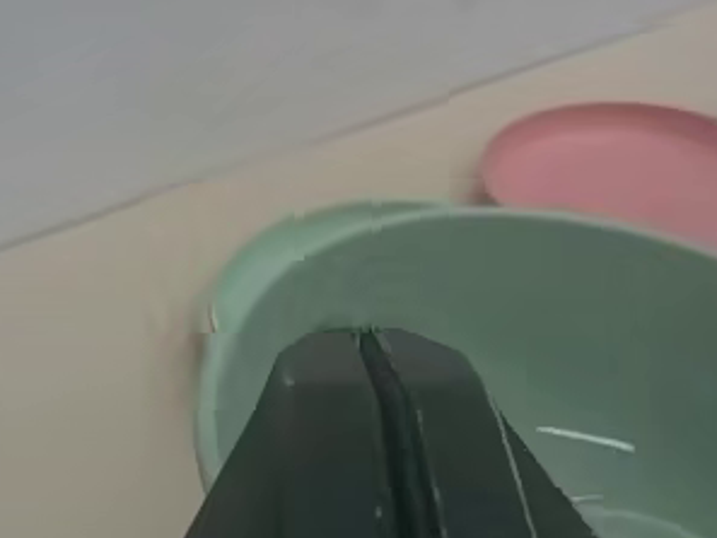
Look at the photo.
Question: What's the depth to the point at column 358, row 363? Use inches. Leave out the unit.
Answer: 3.2

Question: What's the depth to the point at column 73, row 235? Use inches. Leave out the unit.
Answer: 25.0

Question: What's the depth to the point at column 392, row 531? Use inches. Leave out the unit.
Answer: 2.5

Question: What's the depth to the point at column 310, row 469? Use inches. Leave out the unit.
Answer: 2.6

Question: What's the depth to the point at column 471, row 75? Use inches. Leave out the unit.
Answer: 30.9

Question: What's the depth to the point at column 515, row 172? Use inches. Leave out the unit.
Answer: 26.7

